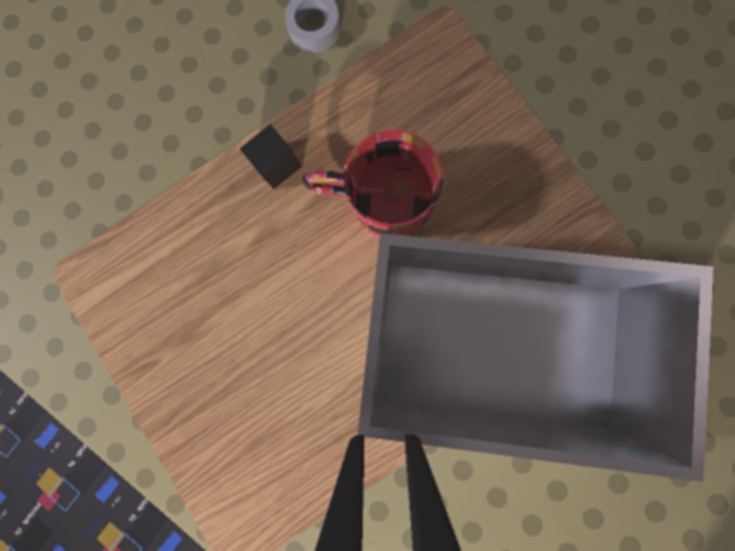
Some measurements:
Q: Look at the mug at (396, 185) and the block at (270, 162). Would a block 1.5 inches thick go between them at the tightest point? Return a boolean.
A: false
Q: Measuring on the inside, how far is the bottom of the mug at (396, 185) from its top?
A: 2.5 inches
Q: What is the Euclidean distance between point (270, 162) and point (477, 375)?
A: 9.9 inches
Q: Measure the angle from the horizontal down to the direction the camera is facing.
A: 83 deg
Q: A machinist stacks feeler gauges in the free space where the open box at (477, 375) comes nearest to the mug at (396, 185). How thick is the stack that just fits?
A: 0.6 inches
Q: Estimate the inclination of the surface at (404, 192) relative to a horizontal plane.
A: 0 deg
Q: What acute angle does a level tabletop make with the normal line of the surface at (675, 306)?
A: 0 deg
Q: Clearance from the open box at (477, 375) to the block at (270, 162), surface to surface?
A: 4.5 inches
